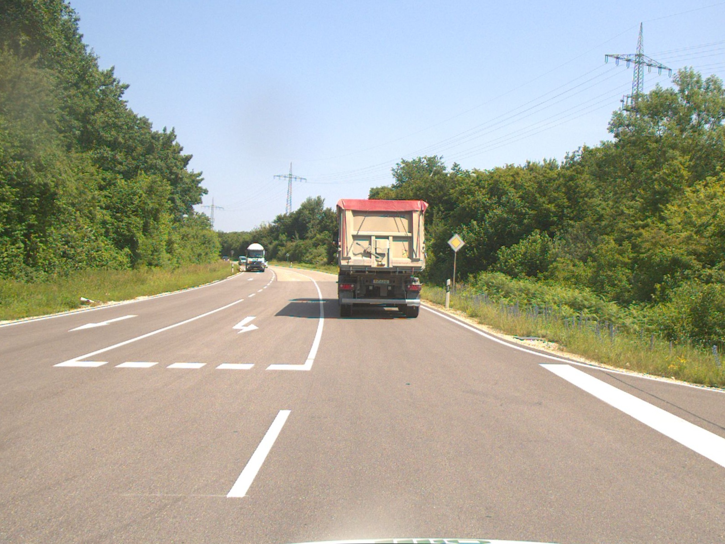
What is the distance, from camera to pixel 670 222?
26978 mm

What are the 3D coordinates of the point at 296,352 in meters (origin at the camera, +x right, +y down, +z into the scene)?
(-1.19, 1.40, 13.36)

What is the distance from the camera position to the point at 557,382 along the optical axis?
10.2 metres

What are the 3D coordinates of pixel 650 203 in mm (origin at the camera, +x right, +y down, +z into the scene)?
(12621, -2872, 31536)

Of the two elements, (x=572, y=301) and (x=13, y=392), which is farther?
(x=572, y=301)

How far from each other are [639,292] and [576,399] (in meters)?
16.2

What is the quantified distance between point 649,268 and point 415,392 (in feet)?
53.6

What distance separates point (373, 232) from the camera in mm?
21027

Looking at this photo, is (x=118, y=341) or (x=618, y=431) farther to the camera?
(x=118, y=341)

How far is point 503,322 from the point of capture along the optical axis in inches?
782

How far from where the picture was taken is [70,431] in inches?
276

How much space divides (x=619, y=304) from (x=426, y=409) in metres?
16.5

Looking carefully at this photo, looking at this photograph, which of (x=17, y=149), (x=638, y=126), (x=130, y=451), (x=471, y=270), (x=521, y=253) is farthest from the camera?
(x=471, y=270)

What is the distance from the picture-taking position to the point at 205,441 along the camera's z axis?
658 cm

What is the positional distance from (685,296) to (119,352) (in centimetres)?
1521

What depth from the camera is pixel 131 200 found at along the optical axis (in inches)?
1893

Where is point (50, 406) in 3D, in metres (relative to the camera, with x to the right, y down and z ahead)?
(-3.40, 1.40, 8.15)

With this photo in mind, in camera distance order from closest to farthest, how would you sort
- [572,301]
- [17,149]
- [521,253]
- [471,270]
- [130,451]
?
1. [130,451]
2. [572,301]
3. [17,149]
4. [521,253]
5. [471,270]

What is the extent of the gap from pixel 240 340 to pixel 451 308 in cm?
1436

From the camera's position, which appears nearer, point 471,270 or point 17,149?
point 17,149

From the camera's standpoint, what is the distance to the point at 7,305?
76.0ft

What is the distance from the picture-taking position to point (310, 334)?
16793 millimetres

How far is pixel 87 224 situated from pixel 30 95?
10707 mm
